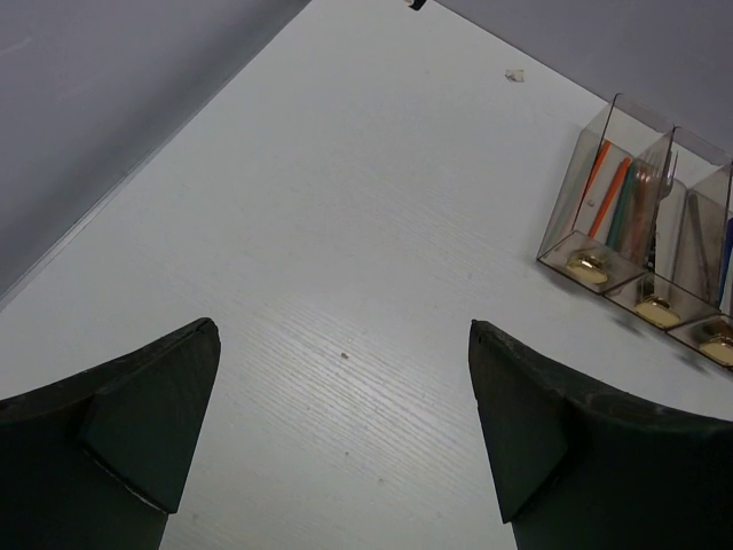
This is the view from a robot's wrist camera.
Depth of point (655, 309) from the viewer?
about 439 millimetres
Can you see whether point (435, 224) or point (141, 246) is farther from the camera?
point (435, 224)
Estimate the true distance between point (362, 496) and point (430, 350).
about 137 millimetres
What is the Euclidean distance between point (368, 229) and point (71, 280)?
about 264 millimetres
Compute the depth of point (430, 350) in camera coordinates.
about 412 millimetres
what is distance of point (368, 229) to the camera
about 447 millimetres
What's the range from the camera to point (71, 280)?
about 370 millimetres
